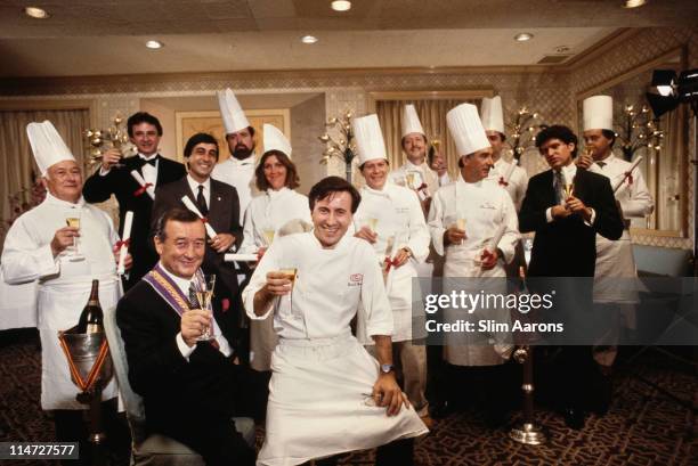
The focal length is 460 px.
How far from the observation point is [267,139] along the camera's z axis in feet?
11.4

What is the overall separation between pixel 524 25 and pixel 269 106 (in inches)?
197

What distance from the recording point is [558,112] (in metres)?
7.79

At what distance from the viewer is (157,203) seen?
3131 millimetres

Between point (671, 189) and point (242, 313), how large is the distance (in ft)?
16.6

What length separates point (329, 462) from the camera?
6.79 ft

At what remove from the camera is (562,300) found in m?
3.21

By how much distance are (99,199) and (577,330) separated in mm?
3567

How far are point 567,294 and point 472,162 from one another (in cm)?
112

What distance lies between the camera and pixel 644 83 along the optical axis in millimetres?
5734

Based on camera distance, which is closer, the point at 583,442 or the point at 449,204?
the point at 583,442

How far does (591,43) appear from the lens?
6.60m

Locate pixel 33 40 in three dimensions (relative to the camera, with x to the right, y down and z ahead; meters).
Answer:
(-4.02, -2.46, 5.87)

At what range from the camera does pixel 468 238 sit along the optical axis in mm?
3227

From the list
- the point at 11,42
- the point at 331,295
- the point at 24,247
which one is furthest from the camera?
the point at 11,42

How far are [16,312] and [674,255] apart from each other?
688 centimetres

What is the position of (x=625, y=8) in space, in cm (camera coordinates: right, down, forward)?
(239, -194, 398)

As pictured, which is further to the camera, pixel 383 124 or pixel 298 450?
pixel 383 124

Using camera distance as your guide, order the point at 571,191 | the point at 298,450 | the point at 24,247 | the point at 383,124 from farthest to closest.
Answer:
the point at 383,124, the point at 571,191, the point at 24,247, the point at 298,450

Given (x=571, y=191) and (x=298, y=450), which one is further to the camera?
(x=571, y=191)

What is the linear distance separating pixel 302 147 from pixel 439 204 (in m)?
5.27

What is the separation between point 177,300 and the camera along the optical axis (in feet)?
5.70

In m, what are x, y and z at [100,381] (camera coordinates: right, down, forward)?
(-1.01, 0.60, 1.87)
